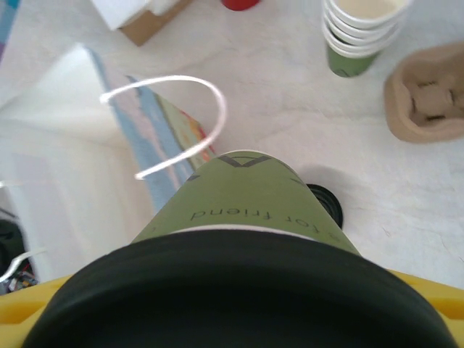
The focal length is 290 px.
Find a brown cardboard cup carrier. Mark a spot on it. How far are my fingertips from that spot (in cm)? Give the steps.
Where the fingertips would meet: at (233, 282), depth ≈ 9.3 cm
Brown cardboard cup carrier: at (424, 88), depth ≈ 36.3 cm
Forward = object depth − fingertip depth = 36.3 − 9.3 = 27.0 cm
Right of the fingertips ≈ 25.0 cm
Down from the fingertips ≈ -14.6 cm
Straight-line distance = √(forward² + right² + down²) = √(27.0² + 25.0² + (-14.6)²) = 39.6 cm
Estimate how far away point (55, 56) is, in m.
0.594
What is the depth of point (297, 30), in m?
0.462
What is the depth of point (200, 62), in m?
0.504
